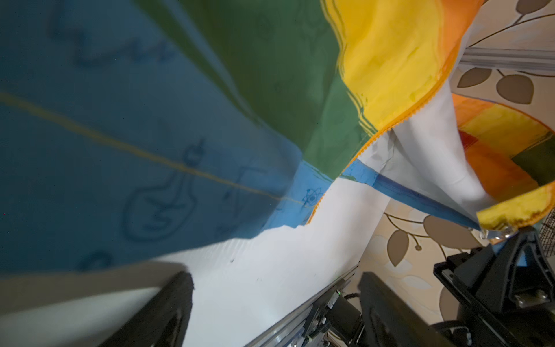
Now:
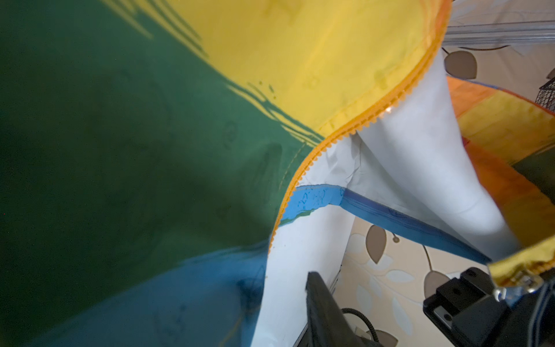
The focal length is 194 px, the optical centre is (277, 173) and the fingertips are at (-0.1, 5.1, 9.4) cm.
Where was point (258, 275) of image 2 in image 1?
[317, 190]
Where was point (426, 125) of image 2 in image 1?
[434, 123]
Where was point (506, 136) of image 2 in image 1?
[505, 136]
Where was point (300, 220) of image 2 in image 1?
[347, 182]
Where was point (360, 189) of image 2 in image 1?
[390, 174]
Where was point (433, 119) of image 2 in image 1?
[439, 119]
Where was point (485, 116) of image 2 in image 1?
[488, 121]
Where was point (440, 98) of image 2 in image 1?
[444, 107]
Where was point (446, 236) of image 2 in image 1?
[454, 212]
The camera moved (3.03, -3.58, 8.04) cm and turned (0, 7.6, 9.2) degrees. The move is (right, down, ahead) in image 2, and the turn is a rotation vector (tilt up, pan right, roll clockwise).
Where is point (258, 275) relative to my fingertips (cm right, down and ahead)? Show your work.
Match in image 1: (317, 190)
Lens distortion: small
Without the rotation = (317, 190) rotated by (0, -7.6, -9.2) degrees = (293, 185)
Disparity in y = 185 - 275 = -90 px
Pixels from centre = 185 - 173 = 12 px
Depth = (focal length * move down - pixels from centre * move ahead) / disparity = (194 * (-3.58) - 12 * 8.04) / (-90) = (-694.52 - 96.48) / (-90) = -791 / (-90) = 8.8 cm
Right of the camera ≈ -0.9 cm
Down from the camera ≈ 4.3 cm
From the fingertips = (right, down, depth) - fingertips = (-0.9, 4.3, 8.8) - (-0.1, 5.1, 9.4) = (-0.8, -0.8, -0.6) cm
Between the fingers? yes
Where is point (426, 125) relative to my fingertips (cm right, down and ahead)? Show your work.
Match in image 1: (434, 123)
Lens distortion: small
Without the rotation = (434, 123) rotated by (0, -7.6, -9.2) degrees = (387, 107)
Disparity in x = 387 - 426 = -39 px
Pixels from centre = 387 - 277 = 110 px
Depth = (focal length * move right - pixels from centre * move ahead) / disparity = (194 * 3.03 - 110 * 8.04) / (-39) = (587.82 - 884.4) / (-39) = -296.58 / (-39) = 7.6 cm
Right of the camera = (x - centre x) * depth / focal length = (426 - 277) * 7.6 / 194 = 5.8 cm
Down from the camera = (y - centre y) * depth / focal length = (125 - 173) * 7.6 / 194 = -1.9 cm
From the fingertips = (right, down, depth) - fingertips = (5.8, -1.9, 7.6) - (-0.1, 5.1, 9.4) = (5.9, -7.0, -1.8) cm
Between the fingers? no
